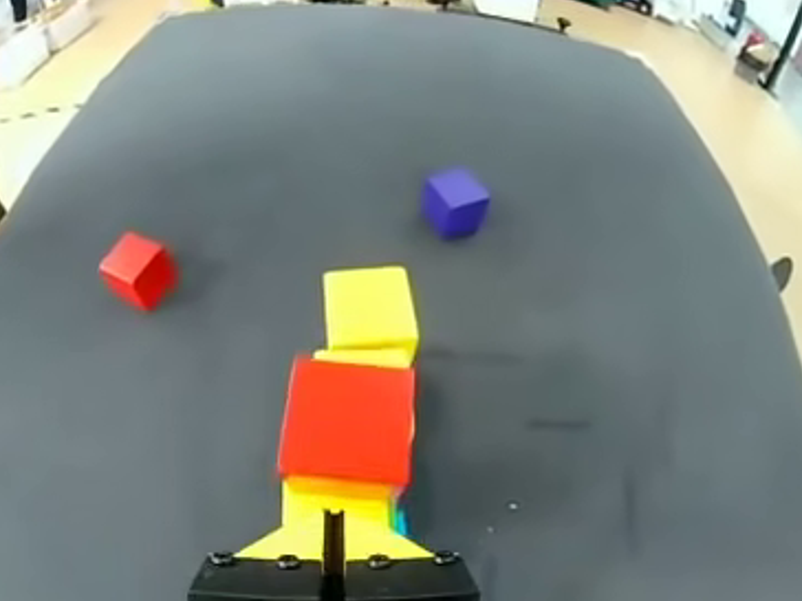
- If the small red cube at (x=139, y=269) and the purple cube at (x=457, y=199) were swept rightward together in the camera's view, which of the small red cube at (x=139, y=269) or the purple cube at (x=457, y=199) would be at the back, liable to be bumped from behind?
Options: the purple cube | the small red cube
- the small red cube
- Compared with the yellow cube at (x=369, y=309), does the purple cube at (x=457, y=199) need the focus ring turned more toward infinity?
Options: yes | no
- yes
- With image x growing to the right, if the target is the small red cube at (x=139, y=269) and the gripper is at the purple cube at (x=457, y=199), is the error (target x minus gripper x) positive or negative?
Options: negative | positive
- negative
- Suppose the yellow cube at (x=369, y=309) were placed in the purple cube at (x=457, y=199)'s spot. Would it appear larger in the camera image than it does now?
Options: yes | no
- no
